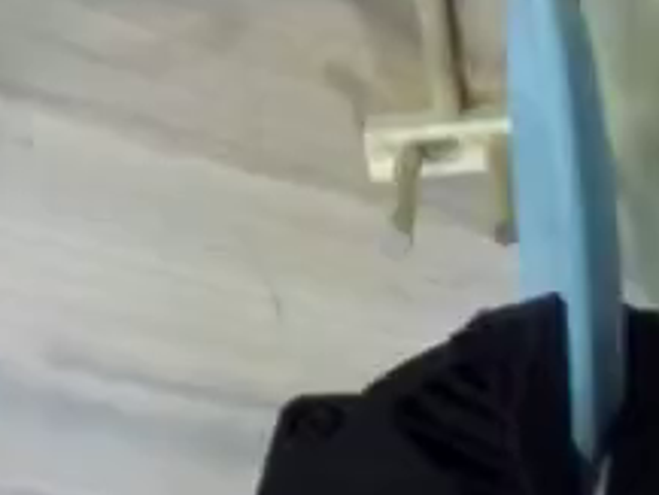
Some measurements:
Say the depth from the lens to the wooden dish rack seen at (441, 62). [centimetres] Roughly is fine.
roughly 32 cm
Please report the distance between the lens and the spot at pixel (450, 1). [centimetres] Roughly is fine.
roughly 31 cm
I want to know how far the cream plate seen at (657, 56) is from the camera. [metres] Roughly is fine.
roughly 0.23 m
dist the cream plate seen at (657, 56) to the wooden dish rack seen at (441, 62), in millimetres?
roughly 97 mm
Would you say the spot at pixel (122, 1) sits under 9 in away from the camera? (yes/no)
no
